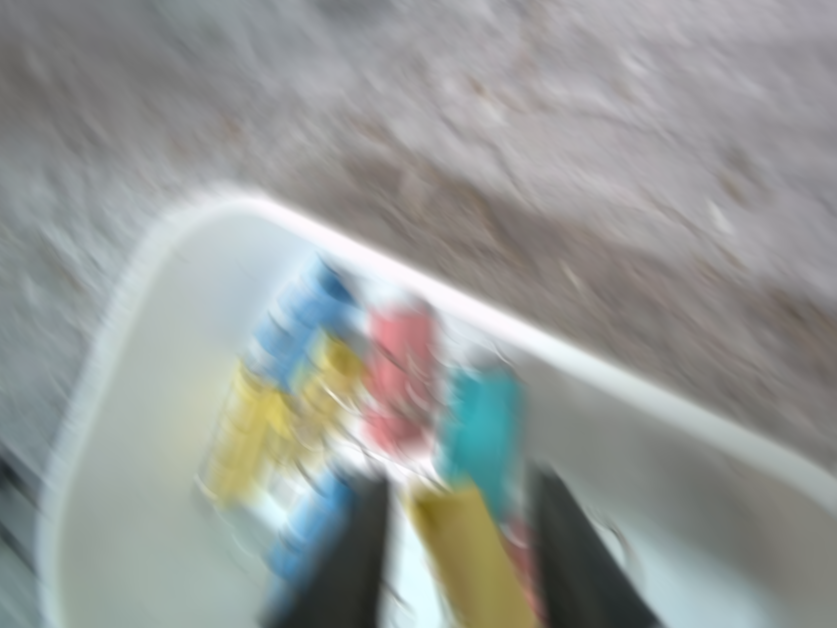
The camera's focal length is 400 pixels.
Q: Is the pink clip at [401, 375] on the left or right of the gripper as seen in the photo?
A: left
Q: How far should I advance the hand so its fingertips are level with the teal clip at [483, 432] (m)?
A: 0.043
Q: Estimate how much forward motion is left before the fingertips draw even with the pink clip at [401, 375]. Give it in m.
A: 0.059
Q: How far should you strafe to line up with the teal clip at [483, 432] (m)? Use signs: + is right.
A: 0.005
